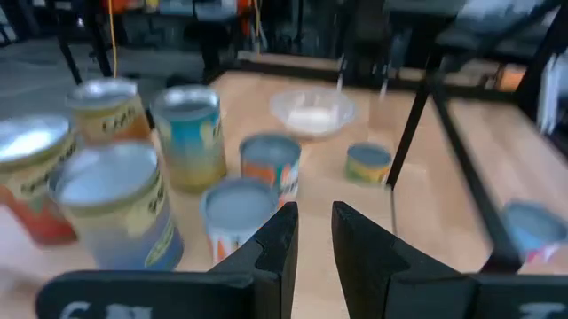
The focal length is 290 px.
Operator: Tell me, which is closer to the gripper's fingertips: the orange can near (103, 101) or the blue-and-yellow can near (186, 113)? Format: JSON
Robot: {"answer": "blue-and-yellow can"}
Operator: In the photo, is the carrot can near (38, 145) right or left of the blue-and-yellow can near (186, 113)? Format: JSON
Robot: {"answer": "left"}
